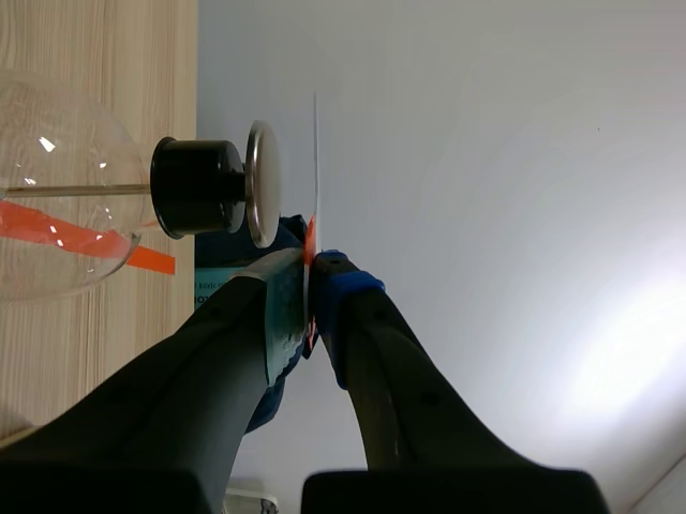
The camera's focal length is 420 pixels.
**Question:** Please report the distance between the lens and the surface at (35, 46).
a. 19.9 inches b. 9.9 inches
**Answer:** b. 9.9 inches

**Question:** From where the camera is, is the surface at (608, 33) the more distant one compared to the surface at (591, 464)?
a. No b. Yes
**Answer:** a. No

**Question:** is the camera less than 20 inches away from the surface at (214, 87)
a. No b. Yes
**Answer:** a. No

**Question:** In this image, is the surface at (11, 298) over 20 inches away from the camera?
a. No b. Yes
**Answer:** a. No

